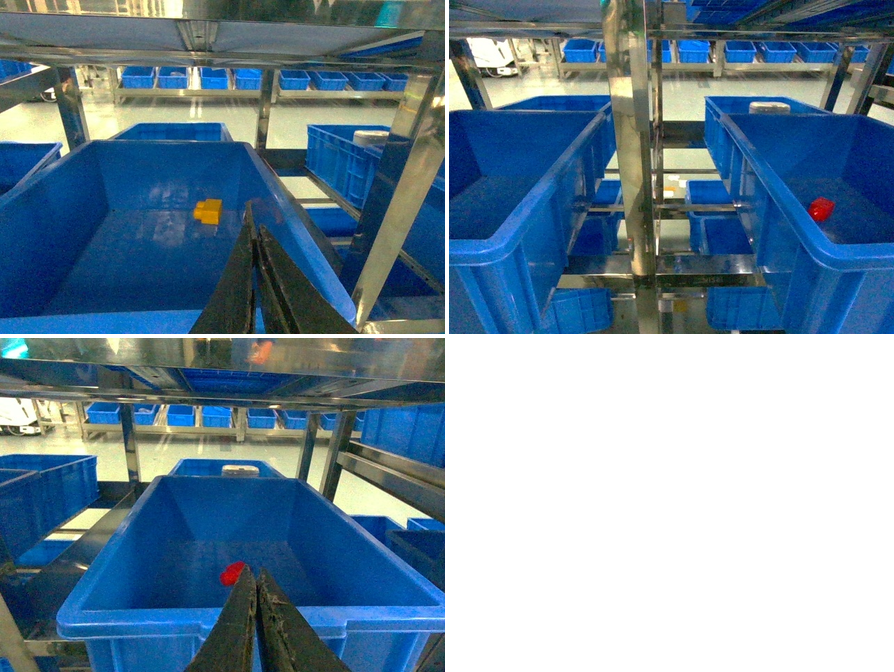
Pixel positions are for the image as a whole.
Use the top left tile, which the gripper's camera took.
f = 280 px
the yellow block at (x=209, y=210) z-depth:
61 cm
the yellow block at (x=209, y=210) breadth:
6 cm
